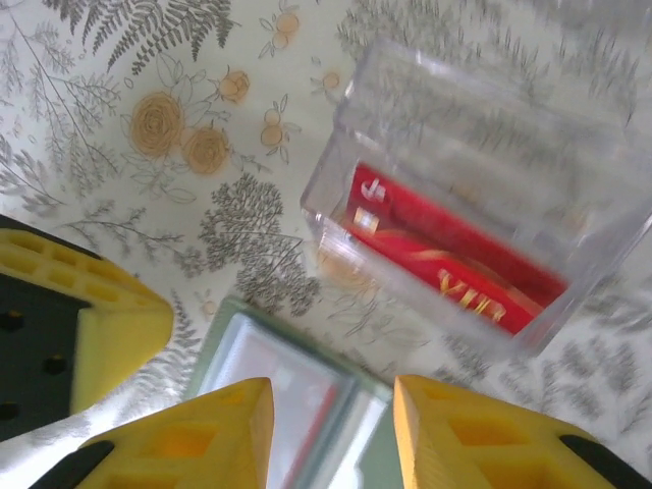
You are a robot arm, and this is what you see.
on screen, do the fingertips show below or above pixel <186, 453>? The fingertips appear above pixel <186, 453> in the image.
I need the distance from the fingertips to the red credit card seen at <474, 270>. I'd put it at 0.081 meters.
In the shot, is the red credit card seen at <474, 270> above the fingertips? Yes.
